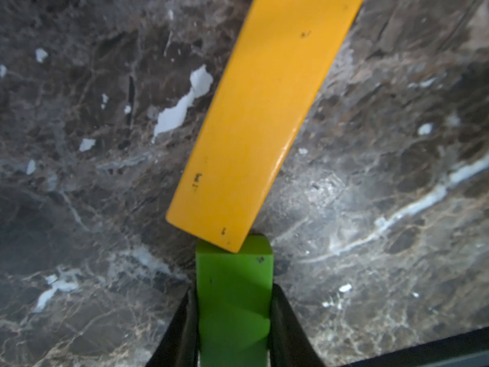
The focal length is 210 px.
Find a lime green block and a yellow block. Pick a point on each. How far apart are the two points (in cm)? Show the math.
Lime green block: at (235, 277), depth ≈ 7.8 cm
Yellow block: at (294, 32), depth ≈ 6.2 cm
Offset across the image ≈ 7.8 cm
Depth offset = 7.8 − 6.2 = 1.6 cm
Straight-line distance = √(offset across the image² + depth offset²) = √(7.8² + 1.6²) = 8.0 cm
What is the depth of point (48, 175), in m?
0.086
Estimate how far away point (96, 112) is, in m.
0.081
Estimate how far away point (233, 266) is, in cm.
7.7
